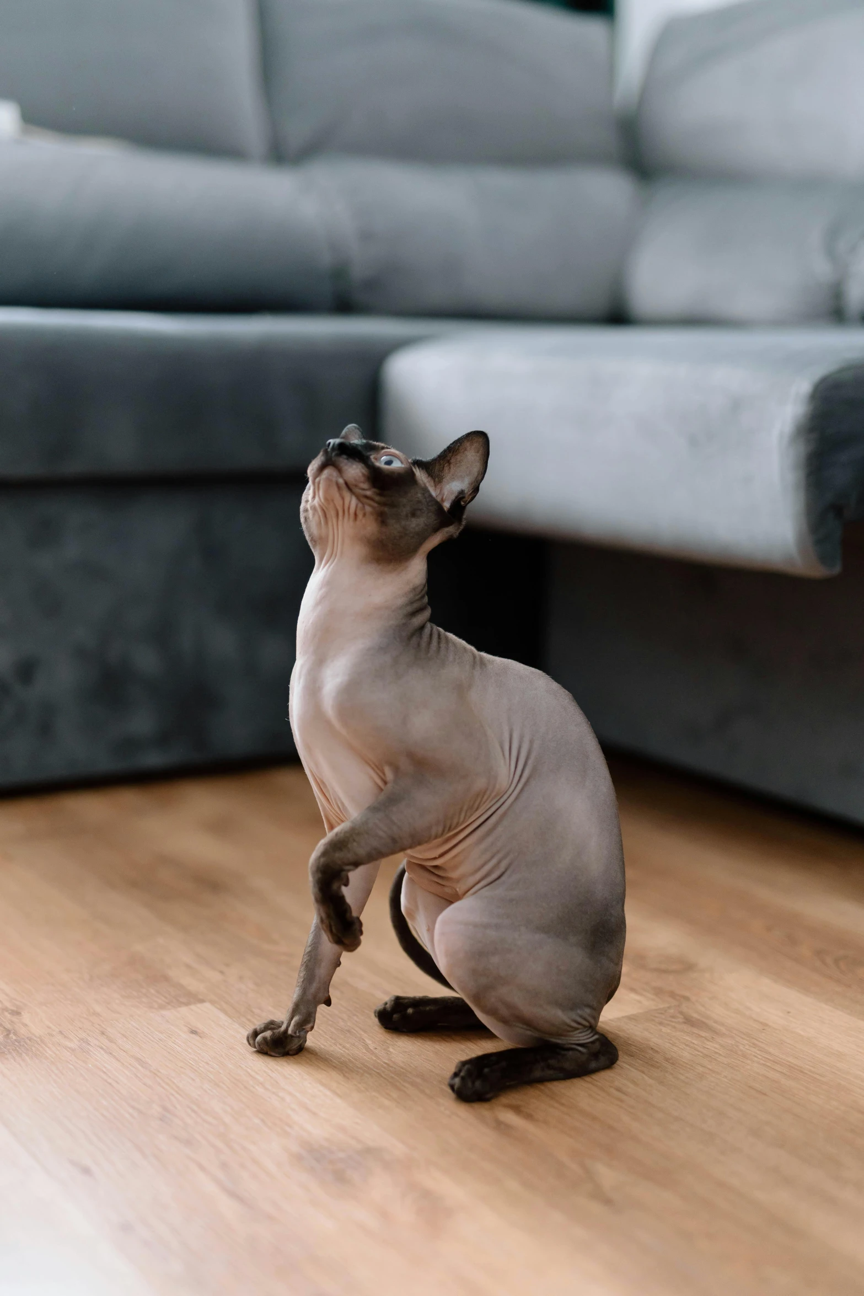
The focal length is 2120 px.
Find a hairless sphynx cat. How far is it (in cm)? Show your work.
Location: (446, 788)
Edge pixels: (347, 430), (524, 1083)
Apparent span = √((524 − 347)² + (1083 − 430)²) = 677 px
Physical span ≈ 40.0 cm
Distance = focal length × physical span / apparent span = 2120 × 40.0 / 677 = 125.3 cm
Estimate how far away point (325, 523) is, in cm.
124.7
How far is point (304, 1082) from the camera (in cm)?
129.5
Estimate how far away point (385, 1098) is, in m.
1.28
